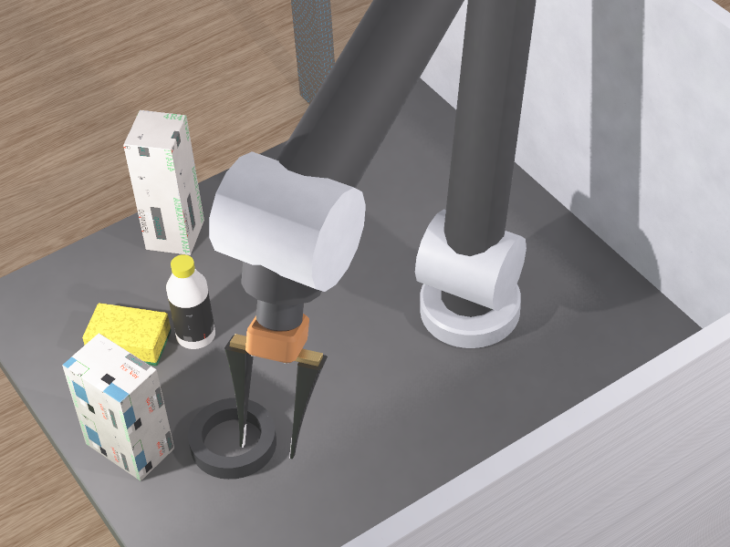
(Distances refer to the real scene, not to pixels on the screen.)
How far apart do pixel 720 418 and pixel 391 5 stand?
512mm

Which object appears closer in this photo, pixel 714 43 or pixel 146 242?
pixel 714 43

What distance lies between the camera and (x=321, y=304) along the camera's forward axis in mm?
2077

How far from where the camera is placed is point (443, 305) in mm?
2020

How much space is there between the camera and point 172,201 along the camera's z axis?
2075 mm

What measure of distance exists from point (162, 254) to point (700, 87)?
804 mm

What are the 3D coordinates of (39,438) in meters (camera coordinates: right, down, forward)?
(-0.651, 0.330, 3.012)

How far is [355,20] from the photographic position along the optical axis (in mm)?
3881

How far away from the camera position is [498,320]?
1.999 m

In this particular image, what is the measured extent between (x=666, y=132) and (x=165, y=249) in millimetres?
729

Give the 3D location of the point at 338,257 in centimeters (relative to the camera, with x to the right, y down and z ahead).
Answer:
(-2.6, -1.5, 143.0)

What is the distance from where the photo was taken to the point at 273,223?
1.387 metres

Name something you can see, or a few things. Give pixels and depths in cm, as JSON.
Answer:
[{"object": "bottle", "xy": [190, 304], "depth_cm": 196.7}]

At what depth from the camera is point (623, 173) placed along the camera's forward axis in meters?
2.013

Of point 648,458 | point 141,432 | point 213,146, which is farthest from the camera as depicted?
point 213,146

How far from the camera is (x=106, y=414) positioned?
182.1cm

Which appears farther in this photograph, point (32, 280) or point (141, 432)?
point (32, 280)

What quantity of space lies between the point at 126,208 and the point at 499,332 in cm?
163.4
